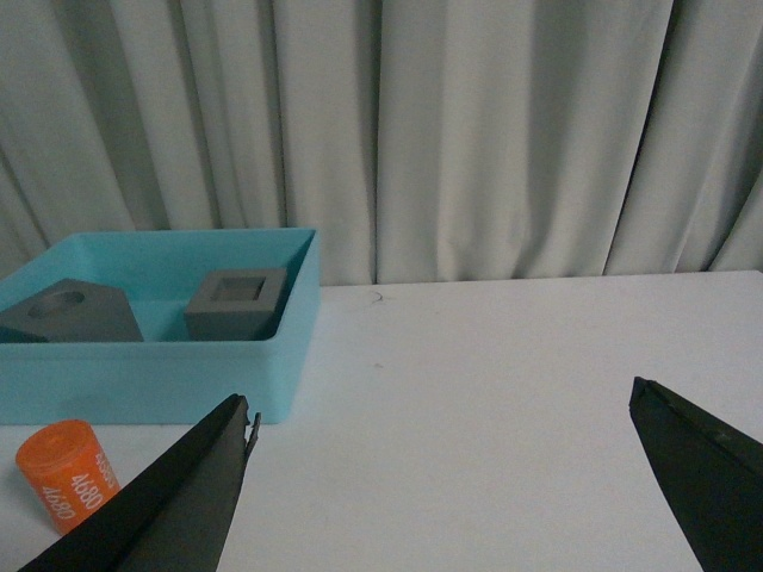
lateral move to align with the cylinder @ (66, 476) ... 22.5 centimeters to the left
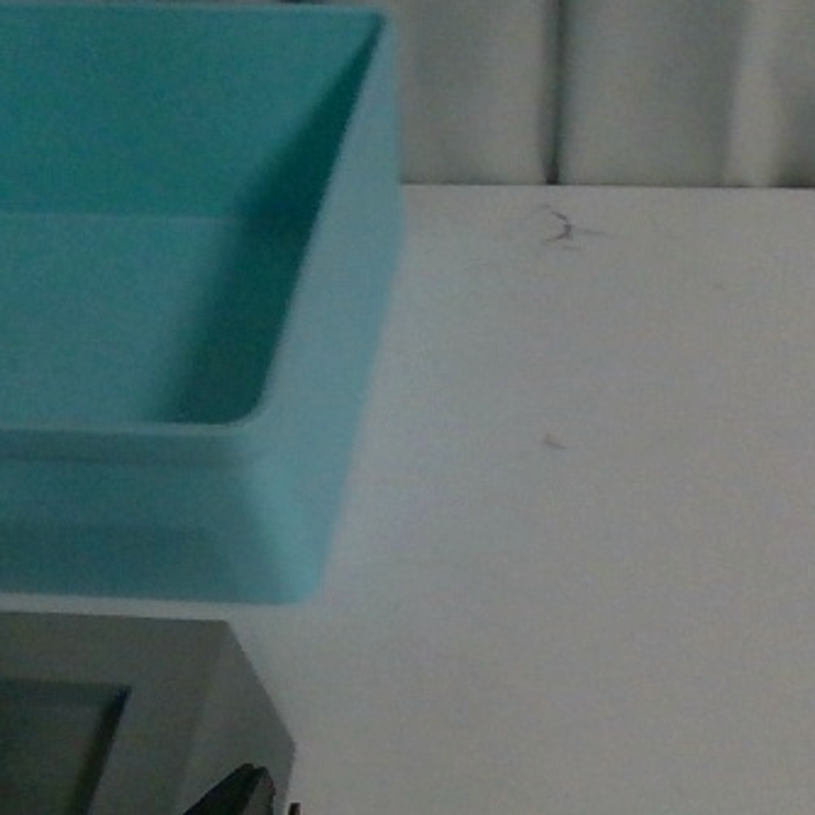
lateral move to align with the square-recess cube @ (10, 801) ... 13.7 centimeters to the left
